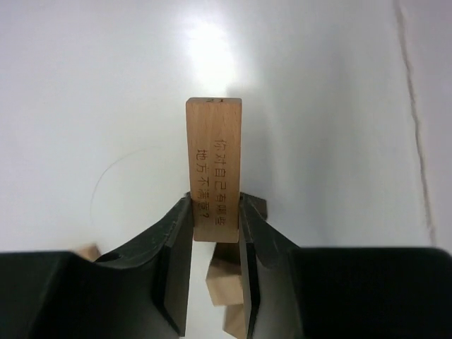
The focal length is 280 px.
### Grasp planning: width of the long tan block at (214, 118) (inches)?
0.9 inches

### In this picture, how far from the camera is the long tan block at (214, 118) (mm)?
121 millimetres

